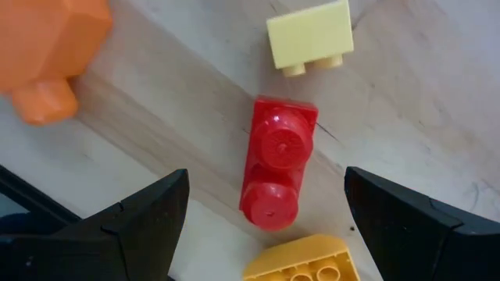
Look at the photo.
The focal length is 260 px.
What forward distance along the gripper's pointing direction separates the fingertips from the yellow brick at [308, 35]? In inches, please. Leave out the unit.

0.5

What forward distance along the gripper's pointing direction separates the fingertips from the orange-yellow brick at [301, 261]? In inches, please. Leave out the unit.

0.5

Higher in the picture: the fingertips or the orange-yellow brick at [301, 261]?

the fingertips

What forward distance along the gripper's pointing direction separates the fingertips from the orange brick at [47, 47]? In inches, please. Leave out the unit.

0.9

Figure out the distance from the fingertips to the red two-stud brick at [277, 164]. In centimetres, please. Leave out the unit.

0.8

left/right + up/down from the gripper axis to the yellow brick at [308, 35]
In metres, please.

right: 0.013, up: 0.059

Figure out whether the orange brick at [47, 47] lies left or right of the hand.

left

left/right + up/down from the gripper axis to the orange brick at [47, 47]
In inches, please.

left: 4.0, up: 2.2

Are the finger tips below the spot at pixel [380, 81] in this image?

yes

